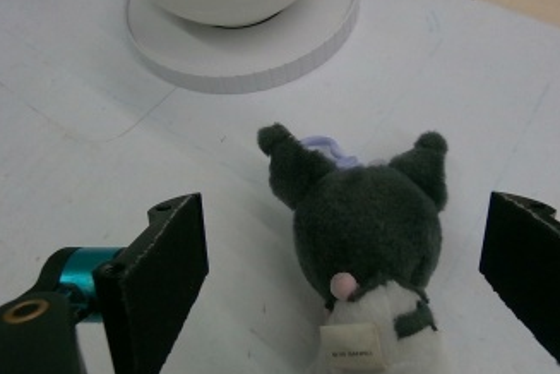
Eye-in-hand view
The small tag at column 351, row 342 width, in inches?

Around 0.7 inches

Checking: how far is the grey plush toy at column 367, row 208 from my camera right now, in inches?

Around 5.5 inches

